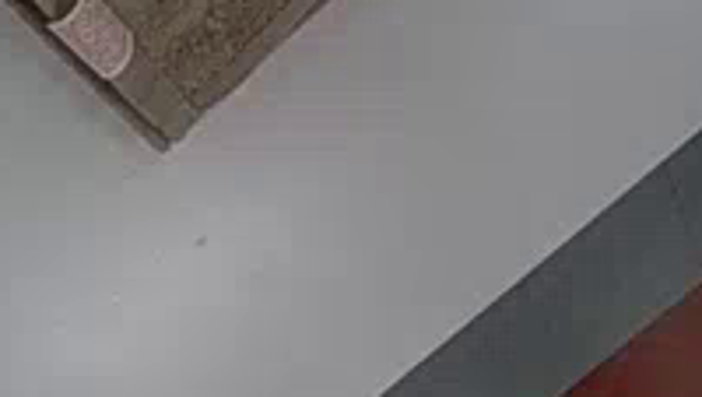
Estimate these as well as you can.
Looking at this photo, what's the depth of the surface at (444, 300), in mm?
approx. 406 millimeters
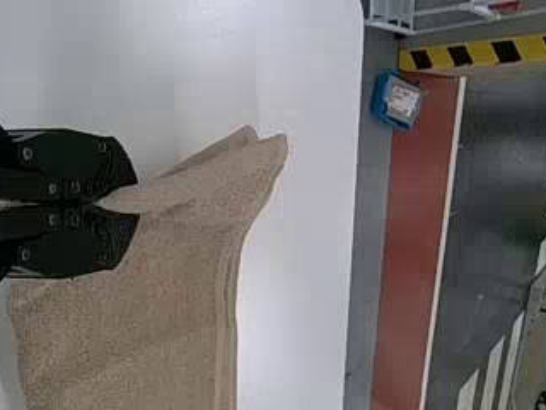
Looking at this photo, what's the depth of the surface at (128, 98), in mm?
approx. 249 millimeters
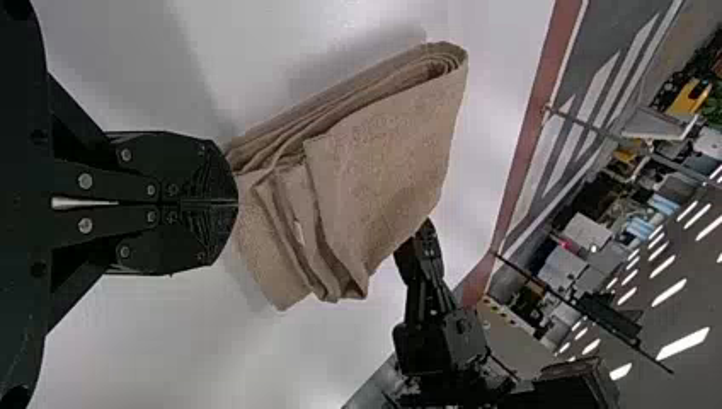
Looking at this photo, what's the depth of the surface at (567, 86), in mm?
approx. 3285 millimeters
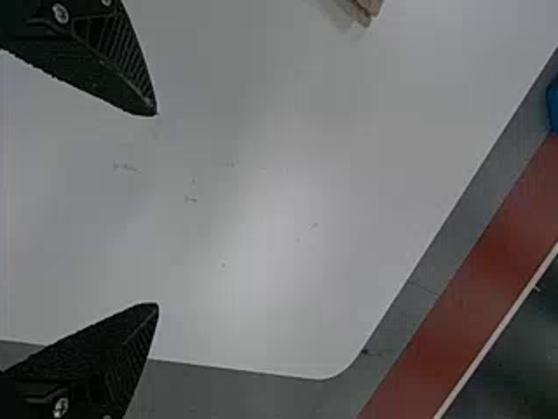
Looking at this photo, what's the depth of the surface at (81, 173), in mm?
approx. 238 millimeters
